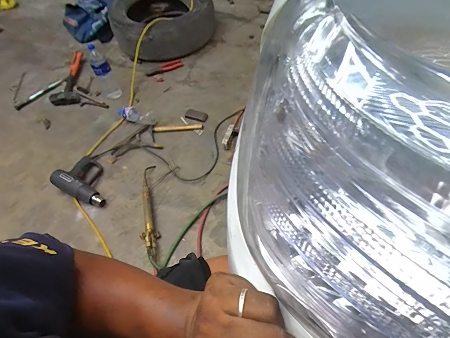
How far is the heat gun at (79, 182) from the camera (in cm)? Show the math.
Edge pixels: (50, 175), (100, 175)
True span parallel to the image plane ≈ 19.0 cm
Span in pixels = 100 - 50 = 50 px
Focal length ≈ 290 px
Distance from the camera = focal length × true span / span in pixels = 290 × 19.0 / 50 = 110.2 cm
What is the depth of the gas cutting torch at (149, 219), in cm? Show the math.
Edge pixels: (147, 167), (153, 255)
True span parallel to the image plane ≈ 31.4 cm
Span in pixels = √((153 - 147)² + (255 - 167)²) = 88 px
Distance from the camera = focal length × true span / span in pixels = 290 × 31.4 / 88 = 103.5 cm
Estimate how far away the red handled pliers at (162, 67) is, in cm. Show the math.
Edge pixels: (145, 74), (182, 62)
True span parallel to the image plane ≈ 20.1 cm
Span in pixels = √((182 - 145)² + (74 - 62)²) = 39 px
Distance from the camera = focal length × true span / span in pixels = 290 × 20.1 / 39 = 149.5 cm
